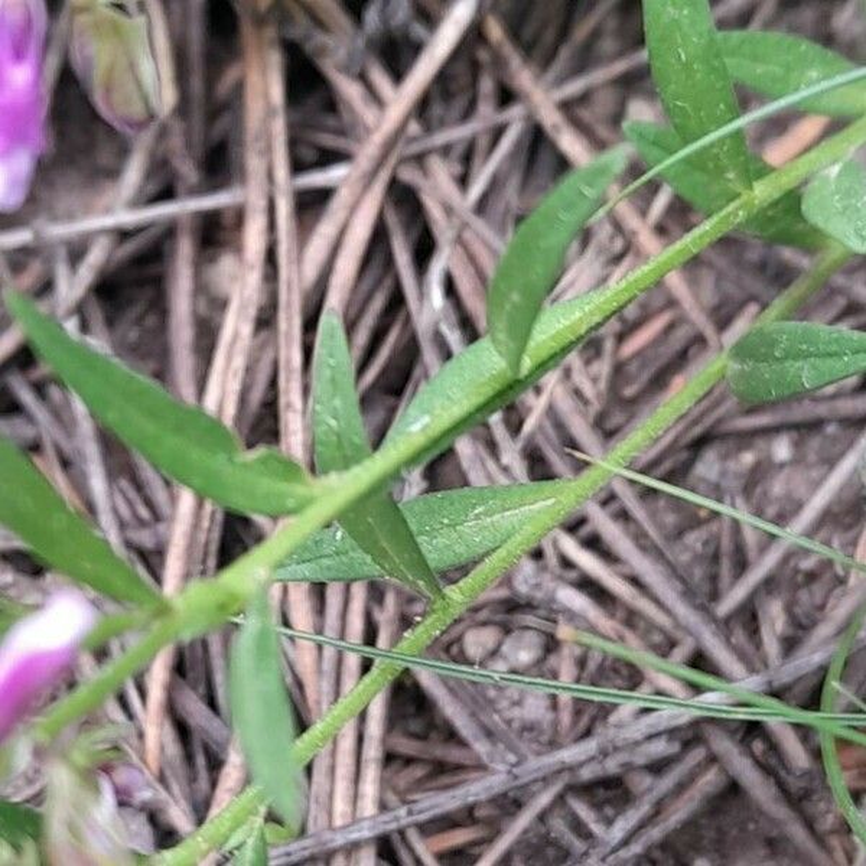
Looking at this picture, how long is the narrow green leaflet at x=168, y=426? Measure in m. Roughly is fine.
0.02
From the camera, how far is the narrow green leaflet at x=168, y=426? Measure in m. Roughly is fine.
0.14
